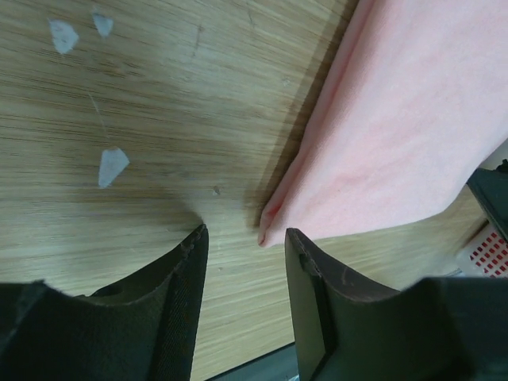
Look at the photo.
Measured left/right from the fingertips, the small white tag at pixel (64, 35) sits 0.044 m left.
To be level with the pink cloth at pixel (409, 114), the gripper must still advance 0.041 m.
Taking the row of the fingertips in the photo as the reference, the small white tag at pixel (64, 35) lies above it.
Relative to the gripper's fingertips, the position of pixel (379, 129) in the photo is higher.
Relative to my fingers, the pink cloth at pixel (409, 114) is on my right.
